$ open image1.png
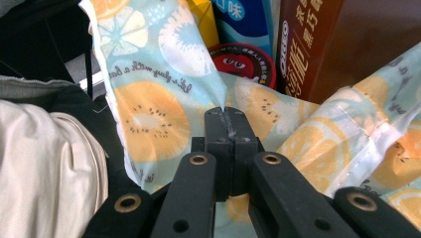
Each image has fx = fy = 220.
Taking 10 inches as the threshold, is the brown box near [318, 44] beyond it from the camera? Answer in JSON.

{"estimate": false}

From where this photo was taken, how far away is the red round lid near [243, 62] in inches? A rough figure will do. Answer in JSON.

{"estimate_in": 6}

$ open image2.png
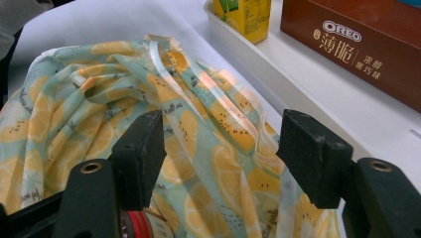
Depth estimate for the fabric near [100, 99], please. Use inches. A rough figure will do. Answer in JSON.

{"estimate_in": 9}

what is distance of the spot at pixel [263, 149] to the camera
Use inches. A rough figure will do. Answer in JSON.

{"estimate_in": 5}

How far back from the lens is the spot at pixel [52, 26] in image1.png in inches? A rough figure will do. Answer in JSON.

{"estimate_in": 16}

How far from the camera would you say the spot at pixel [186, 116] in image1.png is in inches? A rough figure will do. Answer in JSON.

{"estimate_in": 5}

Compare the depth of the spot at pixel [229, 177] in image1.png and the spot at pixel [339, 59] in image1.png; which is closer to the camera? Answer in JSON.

{"estimate": "spot at pixel [229, 177] in image1.png"}

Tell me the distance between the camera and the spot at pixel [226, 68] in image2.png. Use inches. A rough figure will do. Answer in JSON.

{"estimate_in": 10}

